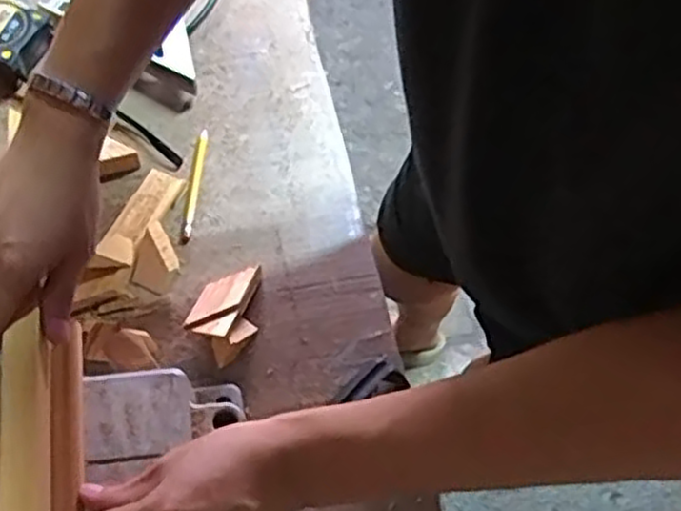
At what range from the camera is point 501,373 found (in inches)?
15.31

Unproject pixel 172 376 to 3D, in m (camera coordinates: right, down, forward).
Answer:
(-0.111, 0.079, 0.467)

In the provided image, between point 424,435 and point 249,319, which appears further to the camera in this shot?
point 249,319

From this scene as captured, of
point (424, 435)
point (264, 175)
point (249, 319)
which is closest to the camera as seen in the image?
point (424, 435)

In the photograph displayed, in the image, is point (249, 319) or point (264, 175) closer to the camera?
point (249, 319)

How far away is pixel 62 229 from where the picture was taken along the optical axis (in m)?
0.430

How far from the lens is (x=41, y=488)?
0.397 metres

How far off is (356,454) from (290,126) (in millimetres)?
348

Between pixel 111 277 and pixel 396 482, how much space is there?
0.941 ft

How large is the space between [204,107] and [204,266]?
0.159 m

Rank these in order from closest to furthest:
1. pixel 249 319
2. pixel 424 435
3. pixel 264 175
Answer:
pixel 424 435
pixel 249 319
pixel 264 175

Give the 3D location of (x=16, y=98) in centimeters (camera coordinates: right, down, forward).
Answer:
(-29.8, -14.3, 65.6)

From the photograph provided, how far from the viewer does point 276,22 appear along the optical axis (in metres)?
0.713

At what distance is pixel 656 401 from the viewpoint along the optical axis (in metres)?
0.330

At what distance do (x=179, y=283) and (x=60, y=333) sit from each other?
14.7cm

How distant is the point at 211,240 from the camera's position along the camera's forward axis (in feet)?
1.972

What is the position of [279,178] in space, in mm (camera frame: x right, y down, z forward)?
(-55, -63, 633)

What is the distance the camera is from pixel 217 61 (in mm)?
684

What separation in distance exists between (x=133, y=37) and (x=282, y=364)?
256 mm

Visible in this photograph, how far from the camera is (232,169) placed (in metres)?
0.636

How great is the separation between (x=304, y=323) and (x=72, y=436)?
20.5 centimetres

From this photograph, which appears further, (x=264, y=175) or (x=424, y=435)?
(x=264, y=175)

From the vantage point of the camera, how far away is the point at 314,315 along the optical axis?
0.579 meters
